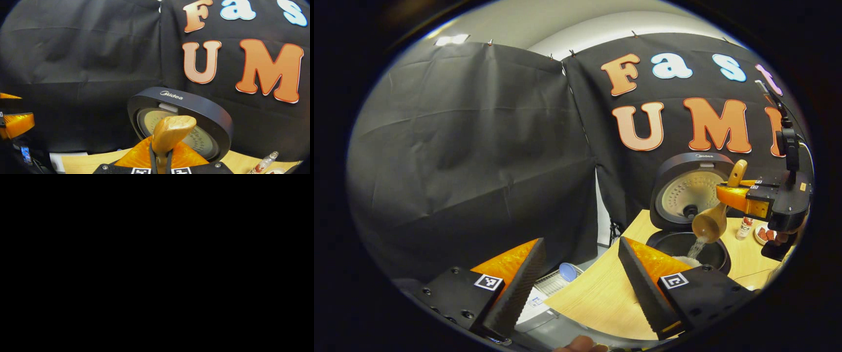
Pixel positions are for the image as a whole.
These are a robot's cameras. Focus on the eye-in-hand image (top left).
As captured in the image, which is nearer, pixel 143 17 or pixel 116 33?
pixel 116 33

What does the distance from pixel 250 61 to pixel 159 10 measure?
41.49 inches

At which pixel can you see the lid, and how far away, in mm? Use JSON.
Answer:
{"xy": [203, 110], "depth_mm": 137}

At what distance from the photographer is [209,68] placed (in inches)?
25.53

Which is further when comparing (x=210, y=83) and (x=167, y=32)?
(x=167, y=32)

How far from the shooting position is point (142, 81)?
3.147 ft

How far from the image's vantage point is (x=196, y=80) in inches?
29.03

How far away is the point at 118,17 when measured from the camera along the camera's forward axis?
0.772 m

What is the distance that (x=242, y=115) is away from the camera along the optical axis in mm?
484

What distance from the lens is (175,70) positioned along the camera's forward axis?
3.000 ft

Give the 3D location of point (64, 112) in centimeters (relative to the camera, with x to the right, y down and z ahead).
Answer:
(-67.7, 22.0, 68.0)

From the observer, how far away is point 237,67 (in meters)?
0.504

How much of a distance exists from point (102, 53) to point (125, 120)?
2.227 feet

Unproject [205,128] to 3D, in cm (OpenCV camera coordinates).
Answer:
(6.6, 6.2, 13.8)

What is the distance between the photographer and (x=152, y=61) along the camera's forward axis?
1009 millimetres

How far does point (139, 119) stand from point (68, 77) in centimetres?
68.4

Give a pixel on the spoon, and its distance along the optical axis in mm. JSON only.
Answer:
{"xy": [169, 134], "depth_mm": 92}

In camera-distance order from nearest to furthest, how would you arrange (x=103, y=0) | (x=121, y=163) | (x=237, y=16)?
(x=121, y=163) → (x=237, y=16) → (x=103, y=0)

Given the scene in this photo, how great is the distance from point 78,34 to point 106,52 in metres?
0.272
